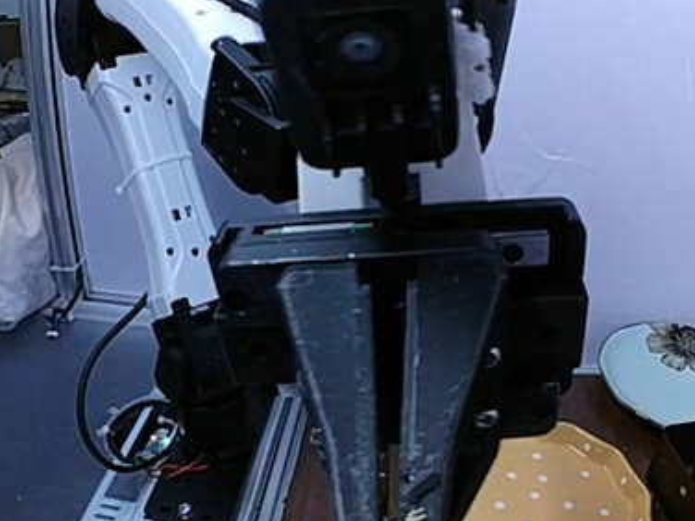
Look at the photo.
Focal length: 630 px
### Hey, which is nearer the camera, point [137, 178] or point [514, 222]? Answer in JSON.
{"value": "point [514, 222]"}

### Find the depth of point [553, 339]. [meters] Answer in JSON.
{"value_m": 0.164}

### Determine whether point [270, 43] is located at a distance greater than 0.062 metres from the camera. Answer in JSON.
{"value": true}

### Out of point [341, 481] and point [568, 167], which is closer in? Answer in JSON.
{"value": "point [341, 481]"}

